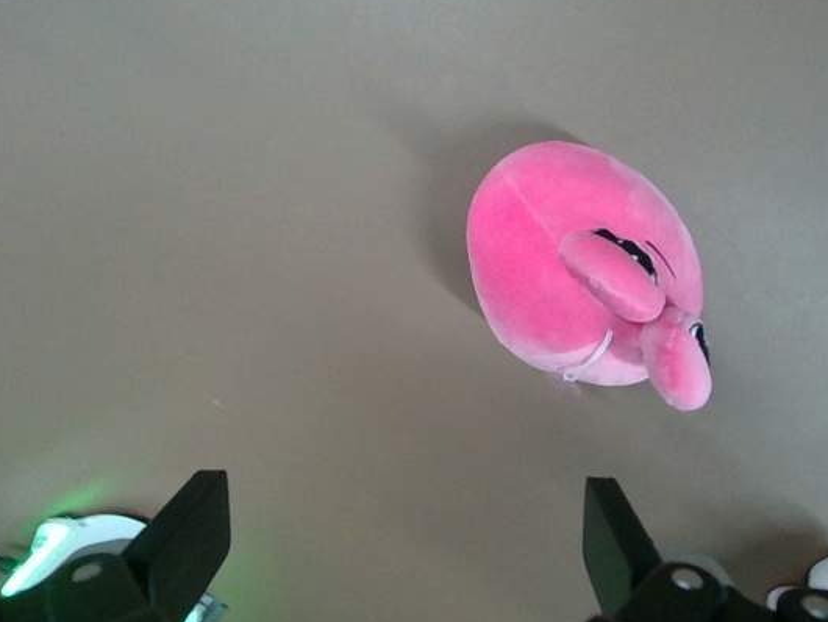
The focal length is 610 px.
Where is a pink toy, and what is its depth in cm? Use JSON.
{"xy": [581, 253], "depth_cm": 32.5}
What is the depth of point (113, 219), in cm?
51.8
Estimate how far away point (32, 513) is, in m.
0.61
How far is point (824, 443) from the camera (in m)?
0.53
